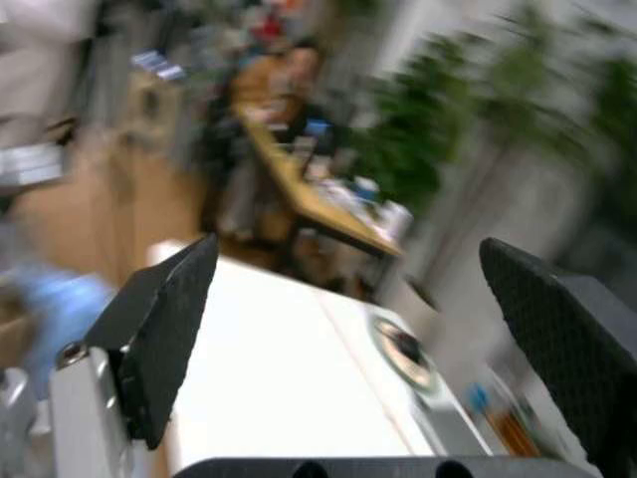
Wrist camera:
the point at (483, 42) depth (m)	2.40
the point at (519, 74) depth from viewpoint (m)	2.20
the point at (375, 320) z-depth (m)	0.90
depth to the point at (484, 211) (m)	2.41
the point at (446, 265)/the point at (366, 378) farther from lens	point at (446, 265)
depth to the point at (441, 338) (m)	2.62
